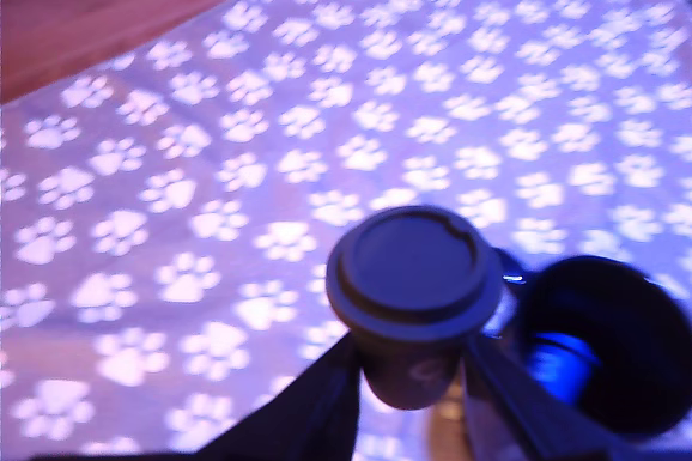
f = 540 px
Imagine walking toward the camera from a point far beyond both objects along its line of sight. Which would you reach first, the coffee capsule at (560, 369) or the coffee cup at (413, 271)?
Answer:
the coffee capsule
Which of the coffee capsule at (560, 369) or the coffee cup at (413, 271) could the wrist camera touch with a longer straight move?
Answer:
the coffee capsule
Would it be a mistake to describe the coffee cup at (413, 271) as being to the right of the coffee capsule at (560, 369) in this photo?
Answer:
yes
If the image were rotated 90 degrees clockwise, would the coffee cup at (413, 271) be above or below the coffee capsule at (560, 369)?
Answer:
above
